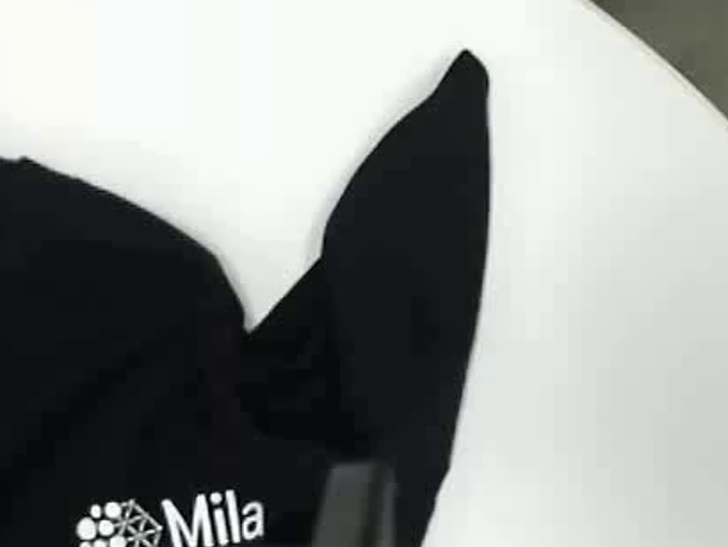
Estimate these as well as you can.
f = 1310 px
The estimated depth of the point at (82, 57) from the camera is 56.0 cm.
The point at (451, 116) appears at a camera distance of 49.9 cm.
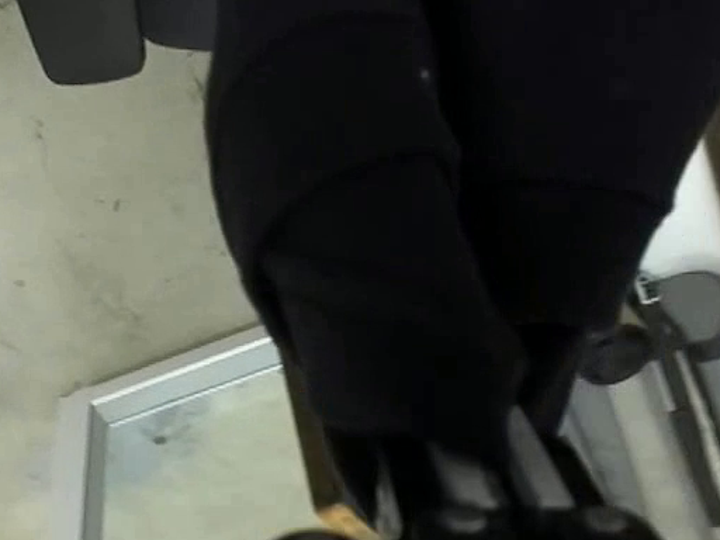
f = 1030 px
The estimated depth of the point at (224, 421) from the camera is 201.3 cm.
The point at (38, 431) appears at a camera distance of 199.5 cm.
